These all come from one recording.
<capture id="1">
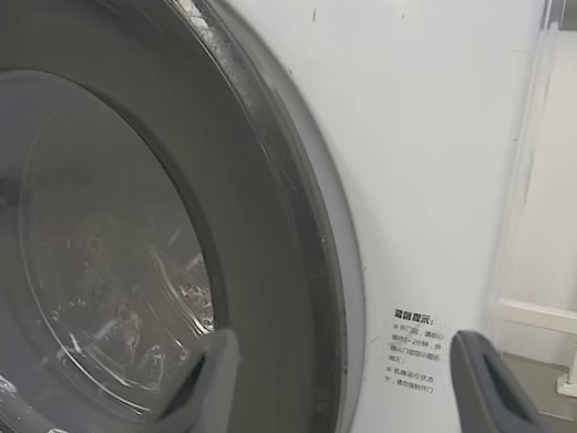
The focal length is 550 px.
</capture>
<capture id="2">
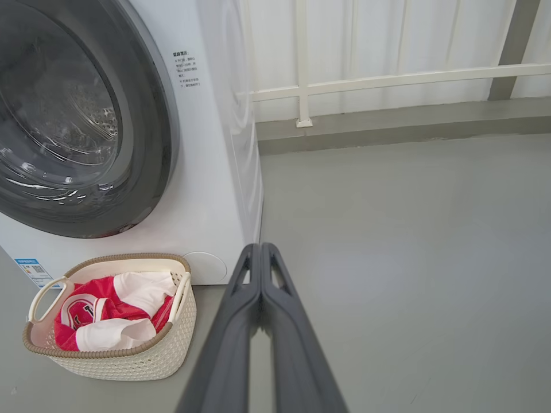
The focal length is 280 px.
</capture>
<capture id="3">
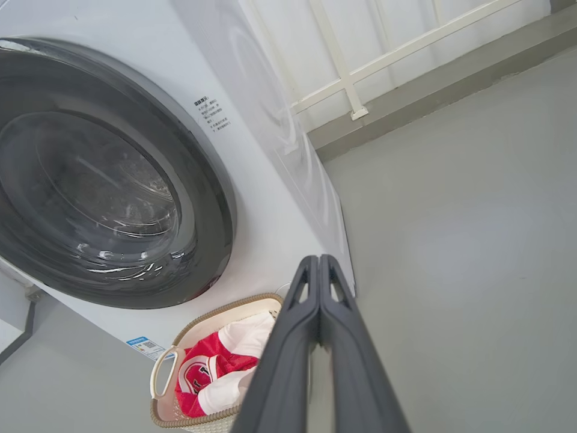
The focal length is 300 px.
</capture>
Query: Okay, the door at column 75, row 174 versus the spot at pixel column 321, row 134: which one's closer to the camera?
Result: the door at column 75, row 174
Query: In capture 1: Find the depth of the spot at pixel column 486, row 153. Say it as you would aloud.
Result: two hundred seventy-three millimetres
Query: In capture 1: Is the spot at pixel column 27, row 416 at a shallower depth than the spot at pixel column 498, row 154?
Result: nope
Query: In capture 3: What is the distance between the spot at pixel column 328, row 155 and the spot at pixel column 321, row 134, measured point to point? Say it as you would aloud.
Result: one hundred thirty-four millimetres
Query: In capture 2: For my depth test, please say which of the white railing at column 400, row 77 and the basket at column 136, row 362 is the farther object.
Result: the white railing
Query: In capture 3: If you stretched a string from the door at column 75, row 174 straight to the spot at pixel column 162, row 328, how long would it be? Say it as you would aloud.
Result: four hundred eight millimetres
